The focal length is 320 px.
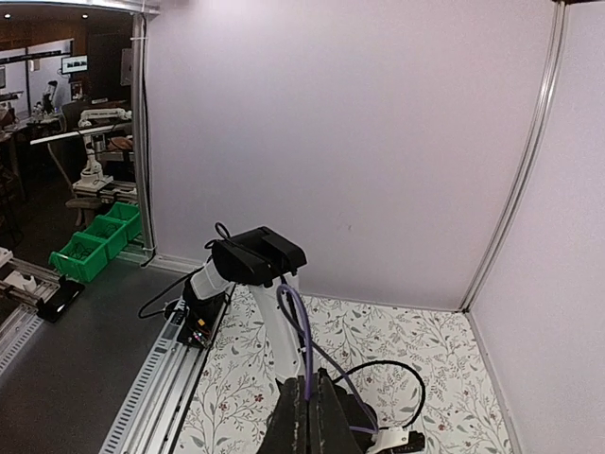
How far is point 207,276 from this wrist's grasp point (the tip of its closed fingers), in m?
0.551

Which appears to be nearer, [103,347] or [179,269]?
[103,347]

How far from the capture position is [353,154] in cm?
76.8

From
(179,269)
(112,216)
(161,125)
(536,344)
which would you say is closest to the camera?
(536,344)

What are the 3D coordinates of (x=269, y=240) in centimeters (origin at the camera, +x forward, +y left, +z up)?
(48.3, 5.1, -2.4)

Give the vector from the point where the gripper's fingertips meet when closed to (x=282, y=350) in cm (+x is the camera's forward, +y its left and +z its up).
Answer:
(36.6, 3.4, -13.6)

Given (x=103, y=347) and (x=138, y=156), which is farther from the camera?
(x=138, y=156)

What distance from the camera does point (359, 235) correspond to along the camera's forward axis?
870 millimetres

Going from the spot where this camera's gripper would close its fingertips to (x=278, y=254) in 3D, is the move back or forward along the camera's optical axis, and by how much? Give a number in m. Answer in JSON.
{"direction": "forward", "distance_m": 0.379}

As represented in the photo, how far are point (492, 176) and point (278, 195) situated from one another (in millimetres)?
578

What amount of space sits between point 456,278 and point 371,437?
0.603m

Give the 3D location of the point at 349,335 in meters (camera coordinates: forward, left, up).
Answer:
(0.784, -0.116, -0.280)

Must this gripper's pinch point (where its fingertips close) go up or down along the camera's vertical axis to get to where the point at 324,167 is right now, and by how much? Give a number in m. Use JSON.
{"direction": "up", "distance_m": 0.194}

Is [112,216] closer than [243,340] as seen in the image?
No

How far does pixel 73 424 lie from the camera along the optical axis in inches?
17.23

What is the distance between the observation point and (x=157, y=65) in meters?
0.695

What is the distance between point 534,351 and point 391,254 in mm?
472

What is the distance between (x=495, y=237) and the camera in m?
0.816

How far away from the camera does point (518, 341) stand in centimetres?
64.4

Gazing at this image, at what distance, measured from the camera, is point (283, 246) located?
0.473 metres

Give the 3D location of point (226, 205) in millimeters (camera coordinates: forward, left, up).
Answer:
(865, 212, 53)

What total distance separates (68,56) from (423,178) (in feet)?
14.804

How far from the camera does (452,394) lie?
24.88 inches

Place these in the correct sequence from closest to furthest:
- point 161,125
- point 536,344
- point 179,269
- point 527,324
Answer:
point 536,344
point 527,324
point 161,125
point 179,269

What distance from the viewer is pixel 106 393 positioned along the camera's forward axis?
521 mm

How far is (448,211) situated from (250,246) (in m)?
0.584

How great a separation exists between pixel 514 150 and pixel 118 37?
1.180 m
